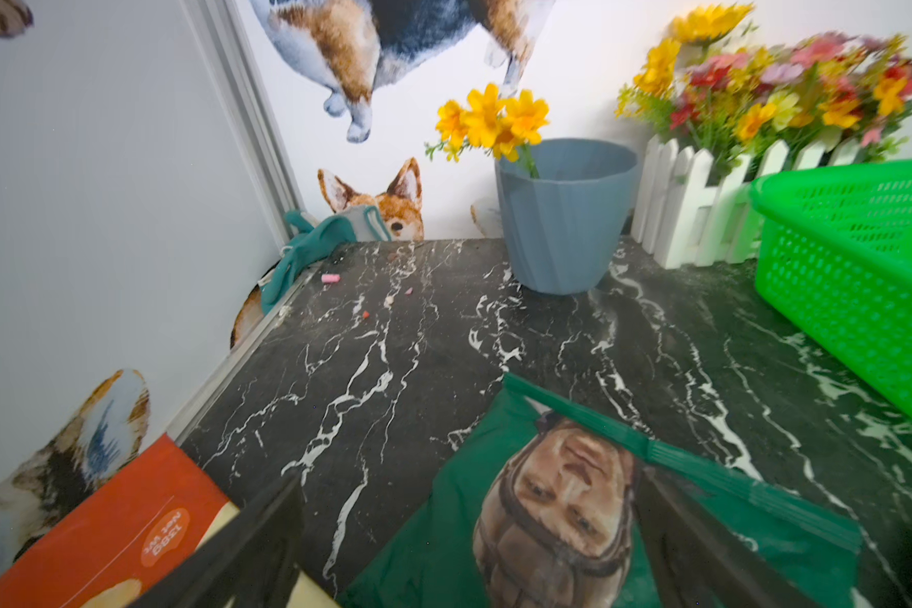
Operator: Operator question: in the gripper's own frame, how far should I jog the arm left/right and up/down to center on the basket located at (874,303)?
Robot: right: 269 millimeters; down: 22 millimeters
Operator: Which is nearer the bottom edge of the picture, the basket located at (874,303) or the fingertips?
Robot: the fingertips
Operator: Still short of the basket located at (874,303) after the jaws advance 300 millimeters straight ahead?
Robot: no
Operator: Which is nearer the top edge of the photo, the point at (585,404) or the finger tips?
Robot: the point at (585,404)
